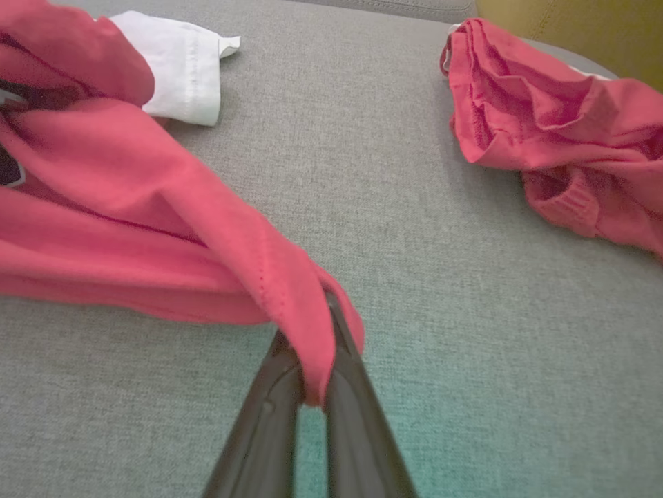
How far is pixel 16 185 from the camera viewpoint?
12.8 centimetres

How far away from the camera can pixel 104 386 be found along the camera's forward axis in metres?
0.113

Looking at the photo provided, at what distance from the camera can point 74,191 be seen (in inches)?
4.51

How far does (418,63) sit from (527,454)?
10.09 inches

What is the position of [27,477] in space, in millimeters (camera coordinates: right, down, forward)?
(-101, 76, 97)

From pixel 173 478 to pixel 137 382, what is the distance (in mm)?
35

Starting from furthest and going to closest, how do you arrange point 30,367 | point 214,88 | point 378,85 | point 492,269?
point 378,85 → point 214,88 → point 492,269 → point 30,367

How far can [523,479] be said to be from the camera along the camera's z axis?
0.390 ft

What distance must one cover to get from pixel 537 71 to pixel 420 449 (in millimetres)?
171

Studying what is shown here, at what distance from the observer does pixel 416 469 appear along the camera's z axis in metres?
0.115

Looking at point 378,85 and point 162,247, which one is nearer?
point 162,247

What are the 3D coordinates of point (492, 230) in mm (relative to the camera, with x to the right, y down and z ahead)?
(80, -9, 176)

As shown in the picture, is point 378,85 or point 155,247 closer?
point 155,247

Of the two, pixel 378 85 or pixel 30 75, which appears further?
pixel 378 85

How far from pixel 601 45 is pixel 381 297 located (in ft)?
1.707

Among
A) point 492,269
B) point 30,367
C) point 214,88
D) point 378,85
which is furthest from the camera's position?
point 378,85

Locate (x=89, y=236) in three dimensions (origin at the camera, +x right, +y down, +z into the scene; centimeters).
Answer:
(-8.7, -0.5, 11.6)

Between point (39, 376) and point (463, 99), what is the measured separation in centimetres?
23.4

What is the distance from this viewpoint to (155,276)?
111mm

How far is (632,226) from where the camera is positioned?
17.4 cm

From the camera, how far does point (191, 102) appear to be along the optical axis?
181mm

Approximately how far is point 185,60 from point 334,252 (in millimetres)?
141

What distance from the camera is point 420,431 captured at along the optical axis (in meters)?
0.122
